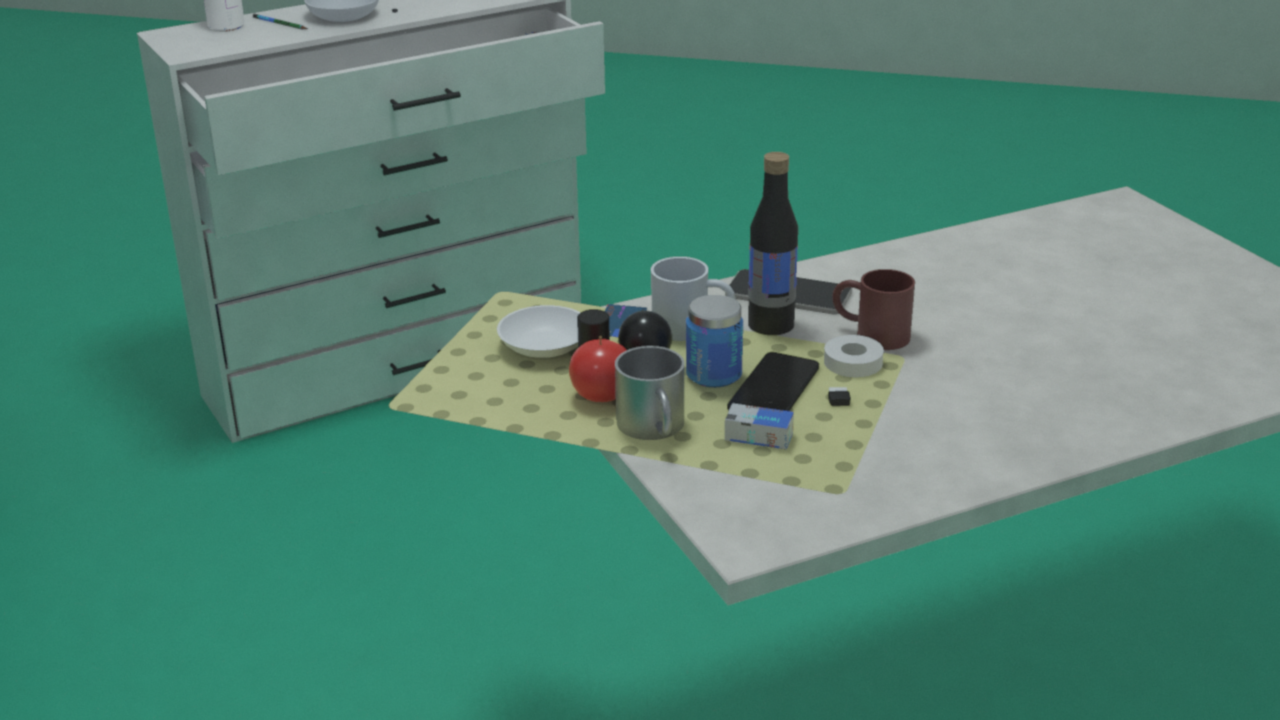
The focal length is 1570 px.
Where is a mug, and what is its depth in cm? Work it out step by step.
Pixel: (650, 392)
Opposite edges: (650, 346), (650, 439)
Size in pixels = 439 - 346 = 93 px
Real size ≈ 11.2 cm
Depth = focal length · real size / size in pixels = 1570 · 11.2 / 93 = 189.1 cm
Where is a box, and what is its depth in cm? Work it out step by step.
Pixel: (759, 426)
Opposite edges: (725, 421), (792, 431)
Size in pixels = √((792 - 725)² + (431 - 421)²) = 68 px
Real size ≈ 7.6 cm
Depth = focal length · real size / size in pixels = 1570 · 7.6 / 68 = 175.5 cm
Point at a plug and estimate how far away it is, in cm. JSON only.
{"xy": [839, 396], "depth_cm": 183.5}
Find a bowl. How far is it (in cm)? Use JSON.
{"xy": [540, 330], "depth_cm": 199.6}
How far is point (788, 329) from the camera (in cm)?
199.2
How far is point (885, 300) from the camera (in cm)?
191.7
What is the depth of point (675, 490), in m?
1.69
